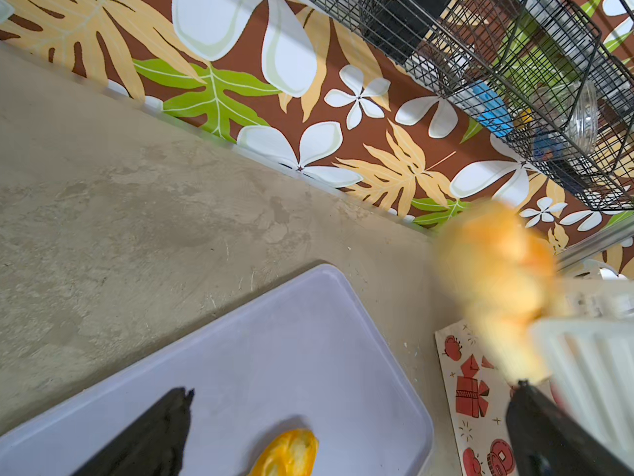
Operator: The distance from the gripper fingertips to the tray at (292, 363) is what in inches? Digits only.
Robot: 12.5
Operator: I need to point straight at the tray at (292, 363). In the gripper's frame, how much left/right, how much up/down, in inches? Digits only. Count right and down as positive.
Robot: (-2.9, 8.9)
